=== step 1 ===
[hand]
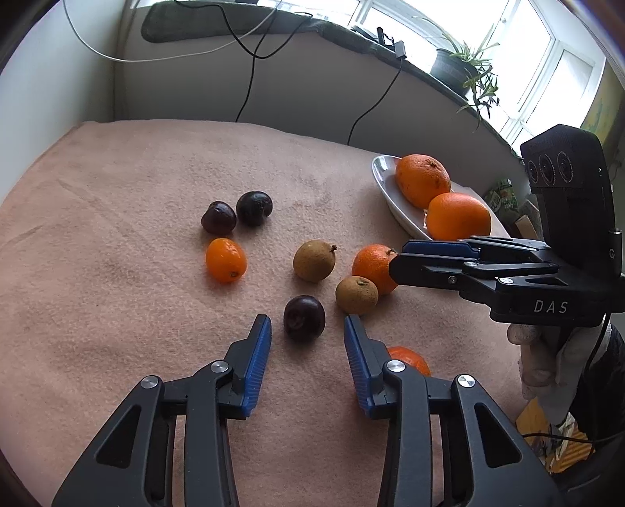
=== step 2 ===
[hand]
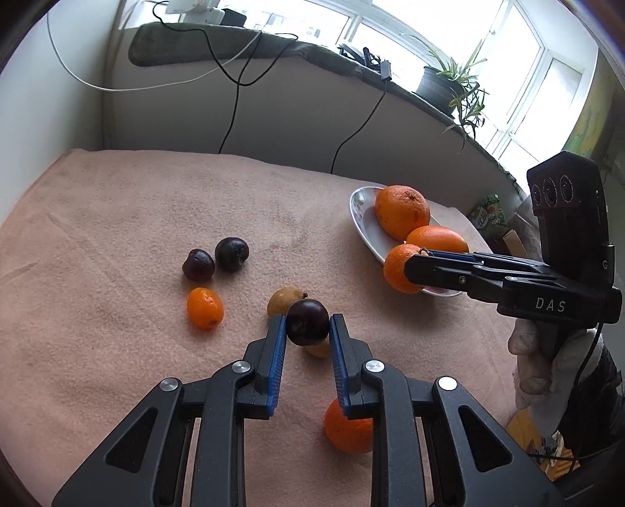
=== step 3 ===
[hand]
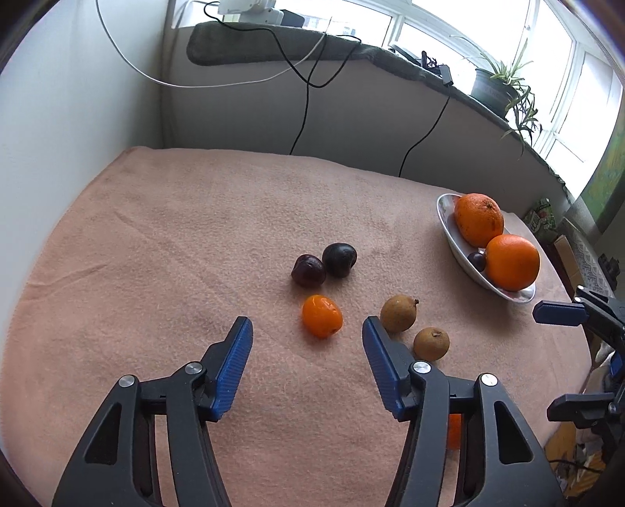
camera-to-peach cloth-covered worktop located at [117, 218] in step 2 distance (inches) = 6.6
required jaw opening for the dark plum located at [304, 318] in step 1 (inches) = 0.9
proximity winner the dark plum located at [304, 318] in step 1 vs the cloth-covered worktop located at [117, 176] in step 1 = dark plum
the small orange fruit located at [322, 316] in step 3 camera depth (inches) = 5.6
